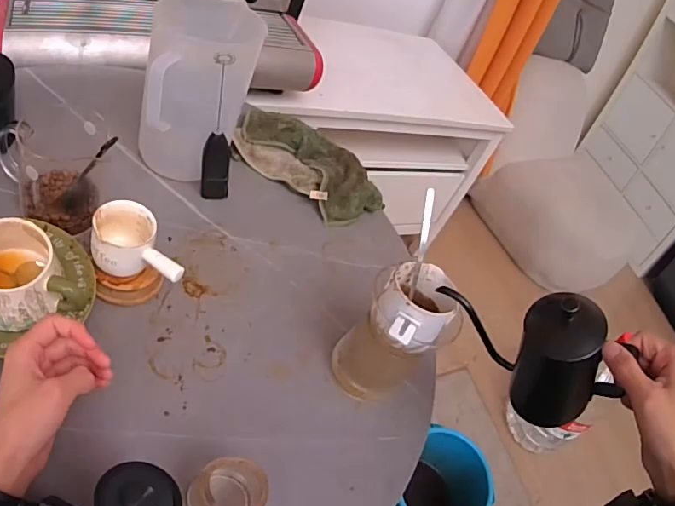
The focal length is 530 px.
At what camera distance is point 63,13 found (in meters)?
0.76

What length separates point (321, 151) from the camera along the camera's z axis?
765 mm

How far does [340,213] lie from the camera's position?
0.69 m

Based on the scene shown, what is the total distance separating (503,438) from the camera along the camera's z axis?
1.50 metres

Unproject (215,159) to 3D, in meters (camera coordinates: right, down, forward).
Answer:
(-0.140, -0.109, 0.589)

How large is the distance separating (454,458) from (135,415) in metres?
0.86

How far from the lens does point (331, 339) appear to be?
56.6 centimetres

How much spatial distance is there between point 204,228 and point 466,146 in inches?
46.59

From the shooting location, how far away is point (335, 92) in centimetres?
118.9

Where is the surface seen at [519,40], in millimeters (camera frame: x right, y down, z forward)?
(691, -733, 1709)

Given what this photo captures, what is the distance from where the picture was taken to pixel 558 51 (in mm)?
2028

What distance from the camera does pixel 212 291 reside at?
54.9 cm

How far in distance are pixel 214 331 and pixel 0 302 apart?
21.4 centimetres

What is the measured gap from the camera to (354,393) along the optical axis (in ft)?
1.74

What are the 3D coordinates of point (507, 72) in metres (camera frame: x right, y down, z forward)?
(0.650, -0.634, 1.785)
